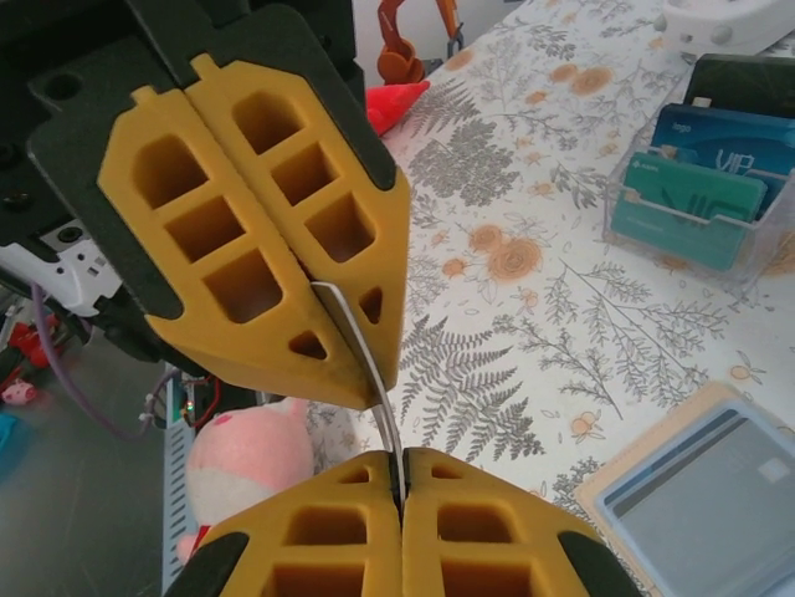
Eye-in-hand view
the card near (704, 193) left-right offset:
19.4 centimetres to the right
tool tip to the card near (704, 193) along axis:
23.7 centimetres
